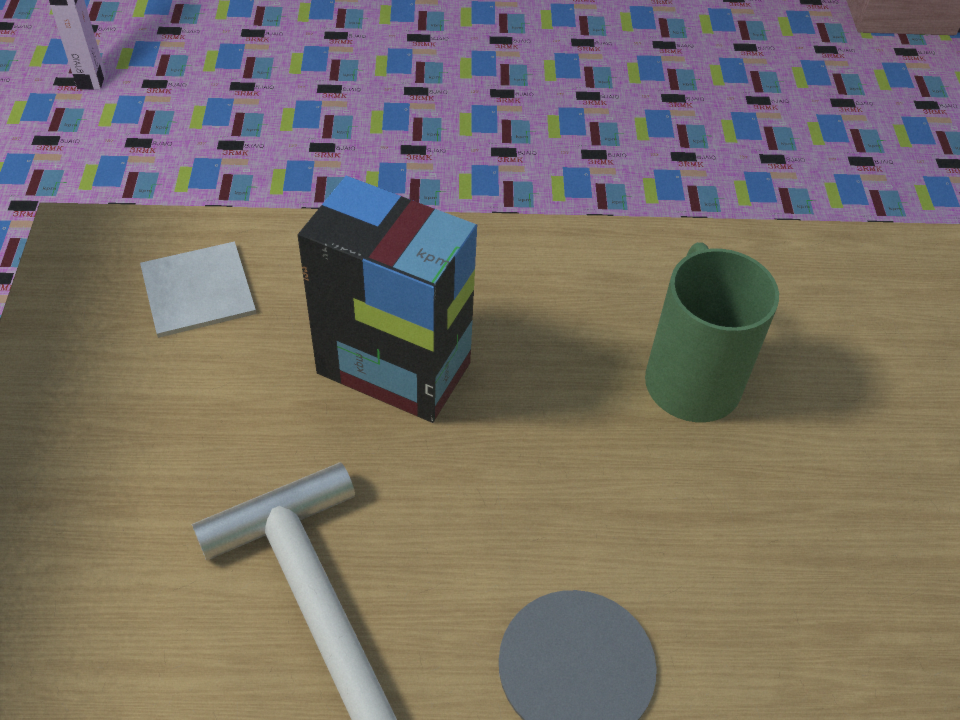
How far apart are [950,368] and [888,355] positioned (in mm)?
49

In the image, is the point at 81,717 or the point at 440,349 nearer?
the point at 81,717

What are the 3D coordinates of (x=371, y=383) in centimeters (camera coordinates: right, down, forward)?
(-8.2, 1.8, 81.7)

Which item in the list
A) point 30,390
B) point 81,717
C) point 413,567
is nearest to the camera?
point 81,717

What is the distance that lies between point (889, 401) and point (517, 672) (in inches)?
14.67

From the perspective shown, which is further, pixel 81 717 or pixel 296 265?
pixel 296 265

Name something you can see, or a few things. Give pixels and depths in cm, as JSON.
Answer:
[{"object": "box", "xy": [389, 295], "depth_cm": 72.3}, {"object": "coaster", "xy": [576, 660], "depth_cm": 70.8}]

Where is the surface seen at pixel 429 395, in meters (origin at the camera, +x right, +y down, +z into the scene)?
(-0.037, 0.026, 0.793)

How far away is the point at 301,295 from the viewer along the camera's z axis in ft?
2.926

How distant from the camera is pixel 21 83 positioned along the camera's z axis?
2.202 m

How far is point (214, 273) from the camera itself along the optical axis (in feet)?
2.938

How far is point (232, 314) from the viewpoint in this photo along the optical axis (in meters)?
0.870

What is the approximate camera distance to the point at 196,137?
2124 millimetres

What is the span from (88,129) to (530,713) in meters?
1.782

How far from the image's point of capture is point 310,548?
731 millimetres

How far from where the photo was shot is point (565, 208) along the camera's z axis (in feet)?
6.706

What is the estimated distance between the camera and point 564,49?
233.6cm

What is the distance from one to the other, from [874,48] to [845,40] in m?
0.064
